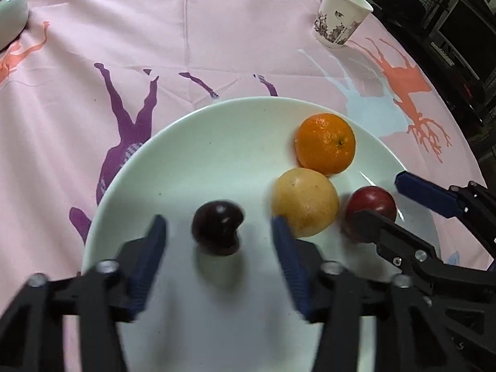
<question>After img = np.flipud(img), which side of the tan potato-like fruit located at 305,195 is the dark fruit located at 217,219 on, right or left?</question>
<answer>left</answer>
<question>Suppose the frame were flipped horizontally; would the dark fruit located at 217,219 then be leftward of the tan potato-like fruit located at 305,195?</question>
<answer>no</answer>
